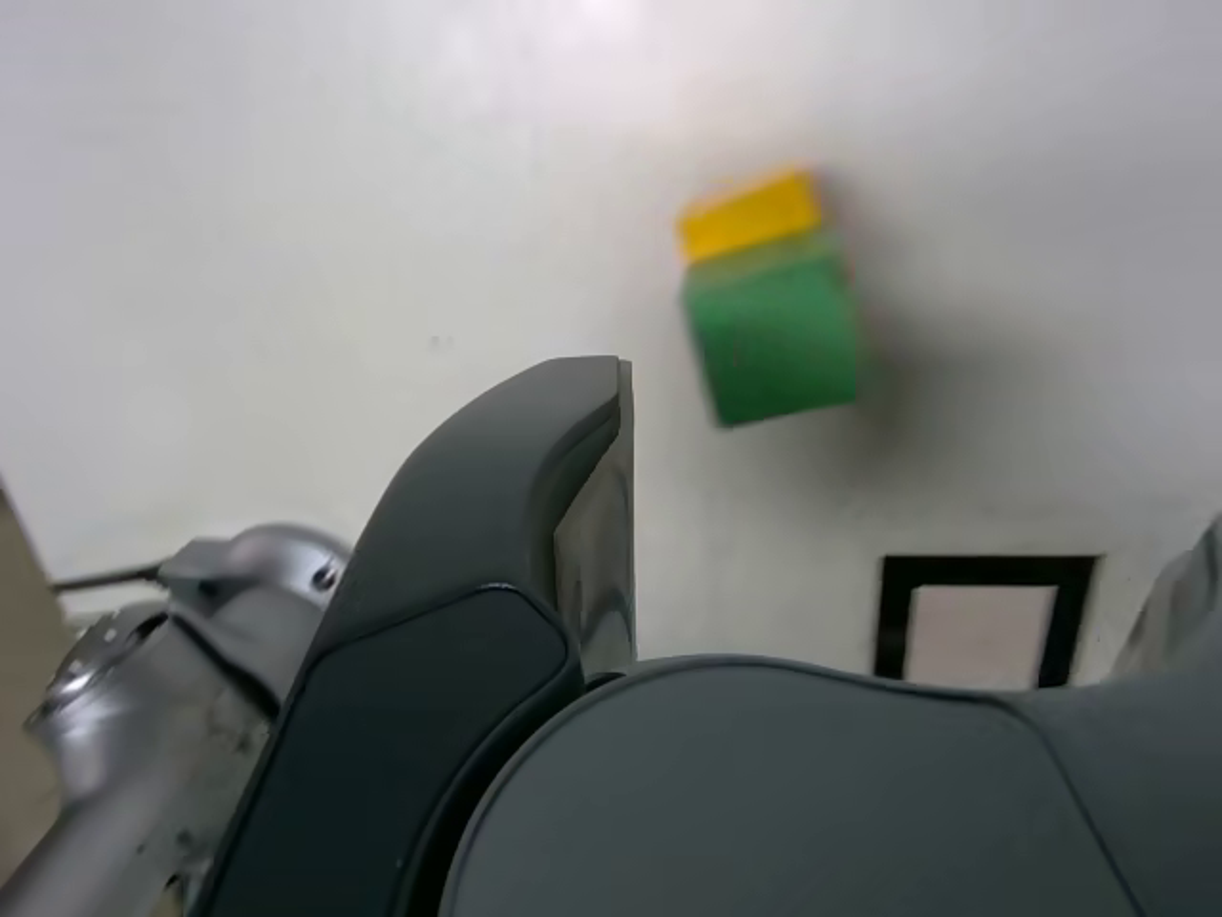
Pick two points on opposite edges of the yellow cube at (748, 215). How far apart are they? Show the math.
True size: about 5.1 cm
Edges: (681, 234), (817, 196)
Size in pixels = sqrt((817 - 681)^2 + (234 - 196)^2) = 141 px
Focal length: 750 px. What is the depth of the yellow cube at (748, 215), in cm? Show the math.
Distance = focal length * true size / size in pixels = 750 * 5.1 / 141 = 27.1 cm
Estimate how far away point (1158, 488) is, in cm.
31.2
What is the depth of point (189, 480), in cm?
39.7
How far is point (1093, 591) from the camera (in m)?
0.339
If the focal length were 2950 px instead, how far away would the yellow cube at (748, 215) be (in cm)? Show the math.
Distance = focal length * true size / size in pixels = 2950 * 5.1 / 141 = 106.7 cm
